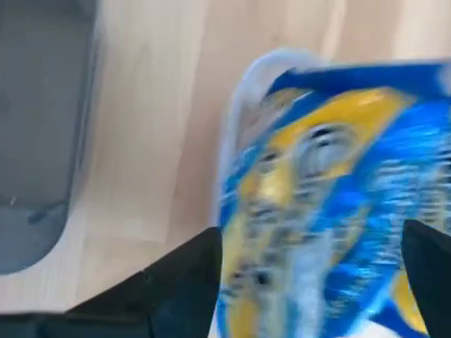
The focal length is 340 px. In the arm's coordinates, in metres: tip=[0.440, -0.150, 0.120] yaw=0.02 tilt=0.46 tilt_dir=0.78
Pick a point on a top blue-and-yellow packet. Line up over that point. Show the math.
Top blue-and-yellow packet: pixel (285, 240)
Where the gripper would land: (286, 237)
Error right in the picture ≈ 0.000 m
Error up in the picture ≈ -0.002 m
Picture right, in the arm's axes = (cos(yaw), sin(yaw)) = (cos(0.02), sin(0.02)) = (1.000, 0.020)
Picture up, in the arm's axes = (-sin(yaw), cos(yaw)) = (-0.020, 1.000)
Move = error right × picture right + error up × picture up = 0.000 × (1.000, 0.020) + (-0.002) × (-0.020, 1.000) = (0.000, -0.002) m
Target = tip + move = (0.440, -0.150) + (0.000, -0.002) = (0.440, -0.152) m
Distance to move = √(0.000² + (-0.002)²) = 0.002 m
Lined up before the move (within 0.02 m)? 0.002 < 0.02, so yes
